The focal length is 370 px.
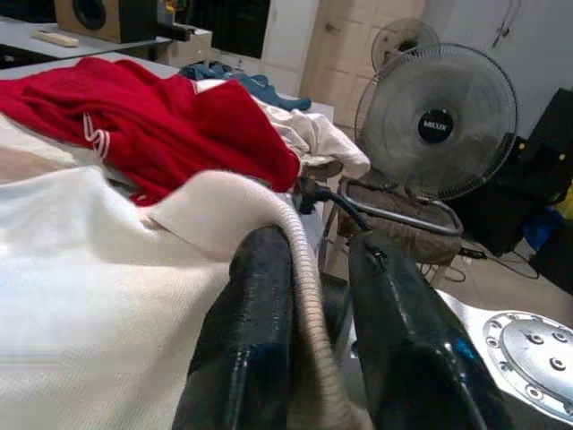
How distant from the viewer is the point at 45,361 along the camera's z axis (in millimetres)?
91

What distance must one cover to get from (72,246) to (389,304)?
11.8 centimetres

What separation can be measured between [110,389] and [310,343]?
0.054m

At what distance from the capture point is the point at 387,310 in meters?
0.064

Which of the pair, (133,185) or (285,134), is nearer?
(133,185)

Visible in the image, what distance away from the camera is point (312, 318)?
0.074 metres

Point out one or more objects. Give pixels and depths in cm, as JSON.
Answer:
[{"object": "cream shirt", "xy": [107, 296], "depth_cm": 10.7}]

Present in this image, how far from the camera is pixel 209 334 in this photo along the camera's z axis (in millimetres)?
62

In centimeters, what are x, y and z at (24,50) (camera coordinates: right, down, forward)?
(-63.4, -41.3, 86.6)

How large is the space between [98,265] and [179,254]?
3.0 centimetres

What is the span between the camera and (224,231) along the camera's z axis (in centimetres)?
10.4

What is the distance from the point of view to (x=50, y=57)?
0.860m

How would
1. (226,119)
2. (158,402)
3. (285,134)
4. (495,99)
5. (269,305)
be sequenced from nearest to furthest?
1. (269,305)
2. (158,402)
3. (226,119)
4. (285,134)
5. (495,99)

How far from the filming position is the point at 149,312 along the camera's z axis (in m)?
0.102

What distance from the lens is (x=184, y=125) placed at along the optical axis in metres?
0.434

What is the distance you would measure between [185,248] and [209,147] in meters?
0.338

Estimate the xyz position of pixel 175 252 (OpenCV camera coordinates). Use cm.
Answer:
(-3.5, 1.0, 11.6)

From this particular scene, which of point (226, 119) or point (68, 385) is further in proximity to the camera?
point (226, 119)
